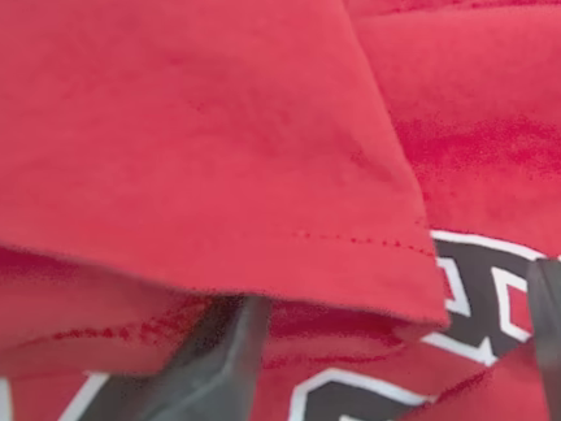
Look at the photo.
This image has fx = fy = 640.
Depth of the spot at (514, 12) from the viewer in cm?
12.9 centimetres
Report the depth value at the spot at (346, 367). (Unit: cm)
10.6 centimetres
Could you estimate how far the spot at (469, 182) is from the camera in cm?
12.6 centimetres
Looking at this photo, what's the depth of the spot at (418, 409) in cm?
10.7 centimetres
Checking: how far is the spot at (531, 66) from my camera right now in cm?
12.6 centimetres
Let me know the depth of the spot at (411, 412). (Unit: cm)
10.6 centimetres
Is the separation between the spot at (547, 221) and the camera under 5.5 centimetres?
Nope
